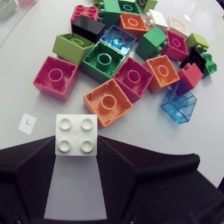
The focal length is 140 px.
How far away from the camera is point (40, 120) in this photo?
12.3 cm

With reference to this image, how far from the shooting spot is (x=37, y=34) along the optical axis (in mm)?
141

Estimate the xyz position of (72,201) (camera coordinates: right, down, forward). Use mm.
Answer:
(-32, 88, 114)

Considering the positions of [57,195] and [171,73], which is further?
[171,73]

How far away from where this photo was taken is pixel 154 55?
0.15 metres

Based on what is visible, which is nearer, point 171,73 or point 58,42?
point 58,42

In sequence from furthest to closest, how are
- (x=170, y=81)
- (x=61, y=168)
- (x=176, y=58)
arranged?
1. (x=176, y=58)
2. (x=170, y=81)
3. (x=61, y=168)

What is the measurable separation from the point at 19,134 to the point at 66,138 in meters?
0.06

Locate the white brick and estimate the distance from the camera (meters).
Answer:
(76, 134), 0.101 meters

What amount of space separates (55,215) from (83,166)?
0.204 feet

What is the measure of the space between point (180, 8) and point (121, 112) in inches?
11.33

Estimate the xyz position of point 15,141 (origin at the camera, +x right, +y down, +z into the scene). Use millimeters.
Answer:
(-92, 31, 112)

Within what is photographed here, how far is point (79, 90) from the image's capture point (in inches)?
5.41

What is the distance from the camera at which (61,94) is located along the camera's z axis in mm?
110

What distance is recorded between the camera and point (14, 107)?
118mm

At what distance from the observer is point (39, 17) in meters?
0.15

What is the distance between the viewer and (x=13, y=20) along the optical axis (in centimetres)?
12.6

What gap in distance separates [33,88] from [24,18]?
12.2 cm
